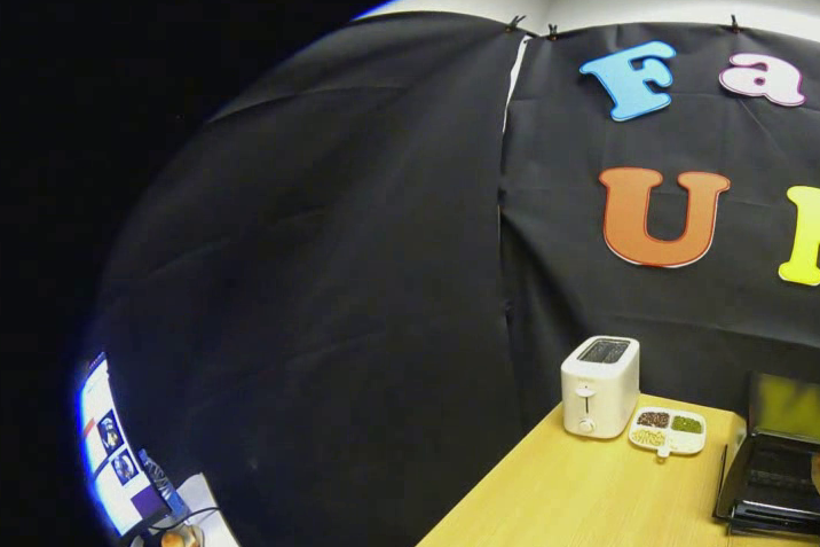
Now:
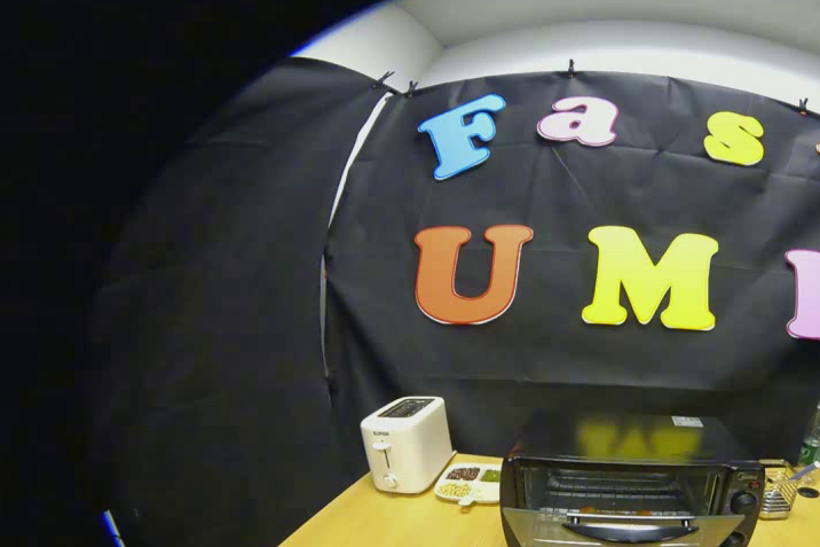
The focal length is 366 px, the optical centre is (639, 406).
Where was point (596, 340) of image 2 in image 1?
[789, 298]
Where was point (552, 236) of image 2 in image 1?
[749, 189]
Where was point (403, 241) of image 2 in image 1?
[586, 179]
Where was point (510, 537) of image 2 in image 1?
[721, 498]
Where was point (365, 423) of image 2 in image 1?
[566, 367]
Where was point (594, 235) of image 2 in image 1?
[793, 194]
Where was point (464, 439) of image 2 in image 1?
[651, 380]
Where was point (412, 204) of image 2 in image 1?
[591, 143]
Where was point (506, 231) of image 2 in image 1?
[701, 178]
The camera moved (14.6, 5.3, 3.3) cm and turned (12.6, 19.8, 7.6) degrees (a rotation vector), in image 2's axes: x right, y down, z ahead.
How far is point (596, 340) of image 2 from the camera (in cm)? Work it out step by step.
In image 1: (789, 298)
Lens distortion: too large to triangulate
Depth: about 86.3 cm
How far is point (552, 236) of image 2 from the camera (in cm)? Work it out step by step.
In image 1: (749, 189)
Lens distortion: too large to triangulate
Depth: about 79.0 cm
